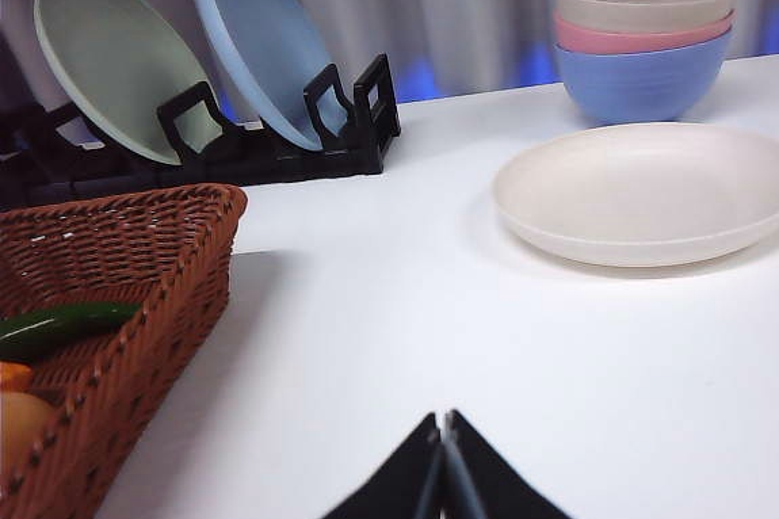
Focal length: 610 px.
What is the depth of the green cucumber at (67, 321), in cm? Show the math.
Physical size ≈ 2.3 cm
Endpoints: (64, 305), (73, 343)
Size in the image = √((73 − 64)² + (343 − 305)²) = 39 px
Distance = focal length × physical size ÷ size in the image = 610 × 2.3 ÷ 39 = 36.0 cm
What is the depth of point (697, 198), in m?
0.426
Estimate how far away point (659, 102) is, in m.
0.520
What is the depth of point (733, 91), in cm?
61.8
